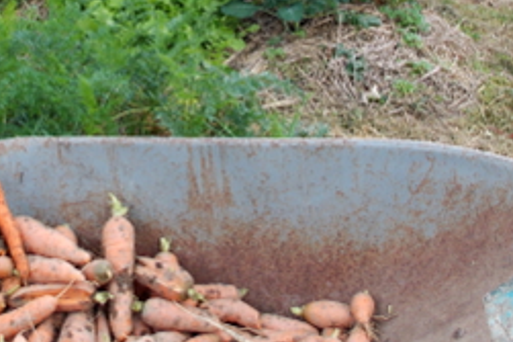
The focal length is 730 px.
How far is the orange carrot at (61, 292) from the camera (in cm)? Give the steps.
Edges: (9, 298), (94, 296)
Physical size ≈ 24.5 cm
Size in the image = sqrt((94 - 9)^2 + (298 - 296)^2) = 85 px
Depth = focal length * physical size / size in the image = 730 * 24.5 / 85 = 210.4 cm
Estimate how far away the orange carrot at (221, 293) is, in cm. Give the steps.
Edges: (190, 292), (246, 290)
Physical size ≈ 17.7 cm
Size in the image = sqrt((246 - 190)^2 + (292 - 290)^2) = 56 px
Depth = focal length * physical size / size in the image = 730 * 17.7 / 56 = 230.7 cm
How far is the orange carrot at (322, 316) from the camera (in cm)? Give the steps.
Edges: (291, 312), (351, 311)
Physical size ≈ 18.2 cm
Size in the image = sqrt((351 - 291)^2 + (312 - 311)^2) = 60 px
Depth = focal length * physical size / size in the image = 730 * 18.2 / 60 = 221.4 cm
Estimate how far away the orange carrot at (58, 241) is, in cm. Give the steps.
Edges: (15, 223), (92, 258)
Physical size ≈ 25.8 cm
Size in the image = sqrt((92 - 15)^2 + (258 - 223)^2) = 85 px
Depth = focal length * physical size / size in the image = 730 * 25.8 / 85 = 221.6 cm
